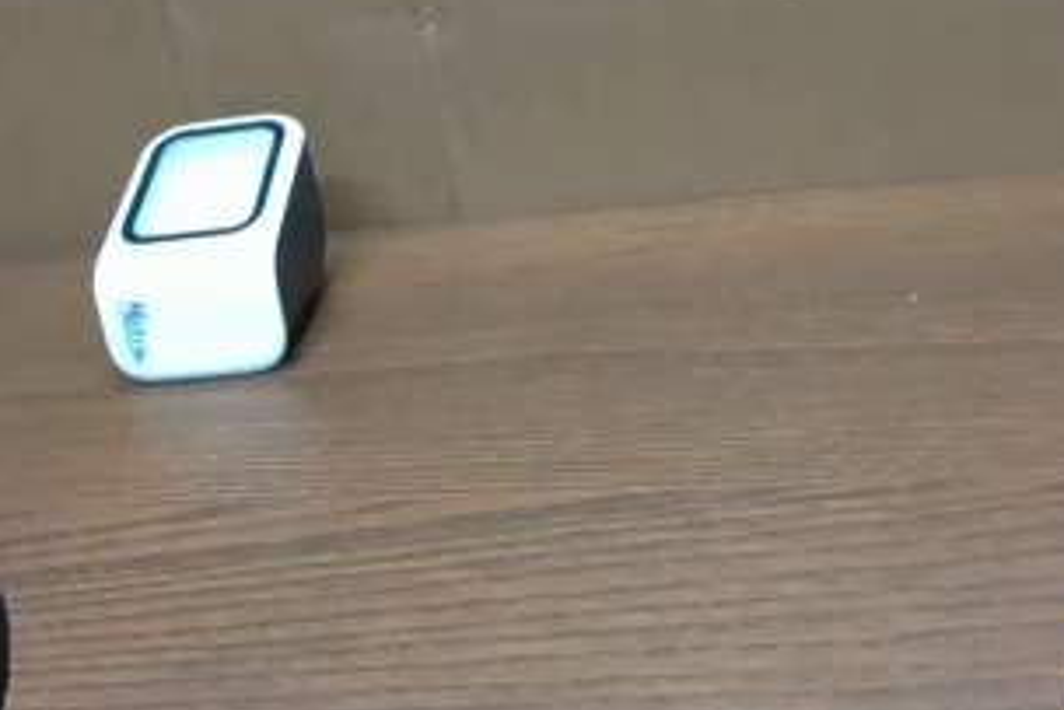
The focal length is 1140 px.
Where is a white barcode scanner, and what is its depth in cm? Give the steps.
Position in the image: (215, 246)
Opposite edges: (103, 248), (323, 248)
Size in the image = 323 − 103 = 220 px
Real size ≈ 10.6 cm
Distance = focal length × real size / size in the image = 1140 × 10.6 / 220 = 54.9 cm
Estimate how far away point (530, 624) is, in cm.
35.9
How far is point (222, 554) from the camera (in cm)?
41.5
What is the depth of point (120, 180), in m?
0.702
